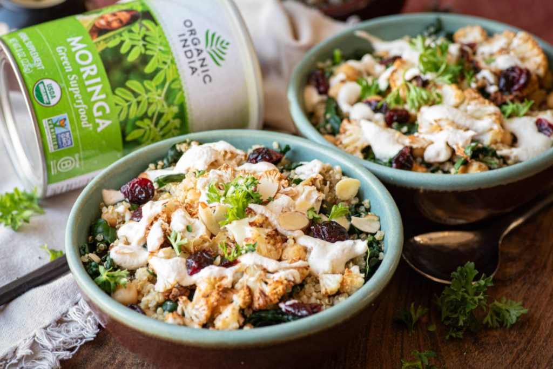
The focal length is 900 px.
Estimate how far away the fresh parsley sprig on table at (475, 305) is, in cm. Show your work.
Edge pixels: (452, 272), (512, 325)
Actual size ≈ 4.3 cm
Size in the image = √((512 - 452)² + (325 - 272)²) = 80 px
Depth = focal length · actual size / size in the image = 900 · 4.3 / 80 = 48.4 cm
